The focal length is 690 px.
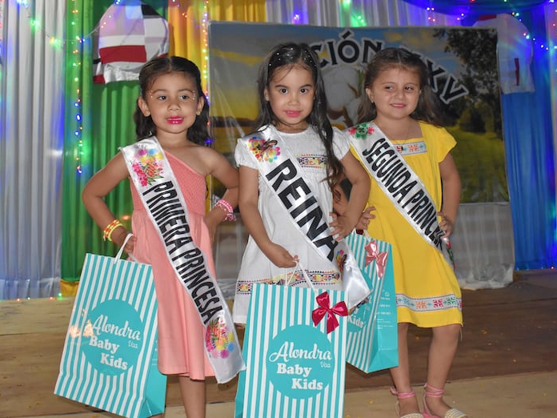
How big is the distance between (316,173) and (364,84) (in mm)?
474

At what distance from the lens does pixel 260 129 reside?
76.6 inches

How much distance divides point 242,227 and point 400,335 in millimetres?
2859

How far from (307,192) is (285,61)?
1.20 feet

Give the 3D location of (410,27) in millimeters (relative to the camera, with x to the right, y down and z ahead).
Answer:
(988, -1352, 5110)

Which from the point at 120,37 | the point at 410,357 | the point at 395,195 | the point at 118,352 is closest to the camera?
the point at 118,352

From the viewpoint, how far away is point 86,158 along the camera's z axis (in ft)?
16.1

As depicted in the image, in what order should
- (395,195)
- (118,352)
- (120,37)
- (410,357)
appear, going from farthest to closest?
1. (120,37)
2. (410,357)
3. (395,195)
4. (118,352)

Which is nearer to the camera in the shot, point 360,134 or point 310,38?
point 360,134

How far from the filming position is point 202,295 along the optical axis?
1.82 m

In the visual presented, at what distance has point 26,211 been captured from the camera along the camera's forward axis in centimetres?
488

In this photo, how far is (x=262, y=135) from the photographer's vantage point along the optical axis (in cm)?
192

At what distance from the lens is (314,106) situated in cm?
196

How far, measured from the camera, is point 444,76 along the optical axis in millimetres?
5175

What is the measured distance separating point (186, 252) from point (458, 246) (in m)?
3.81

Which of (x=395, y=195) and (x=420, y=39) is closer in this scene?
(x=395, y=195)

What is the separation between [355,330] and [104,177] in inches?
33.2

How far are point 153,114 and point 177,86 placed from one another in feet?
0.34

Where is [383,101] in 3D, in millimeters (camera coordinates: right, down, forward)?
(326, -333, 2122)

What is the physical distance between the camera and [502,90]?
5509 mm

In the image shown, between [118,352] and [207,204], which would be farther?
[207,204]

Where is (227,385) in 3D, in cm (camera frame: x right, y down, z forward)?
(-18, 64, 248)

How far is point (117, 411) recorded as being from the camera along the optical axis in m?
1.72
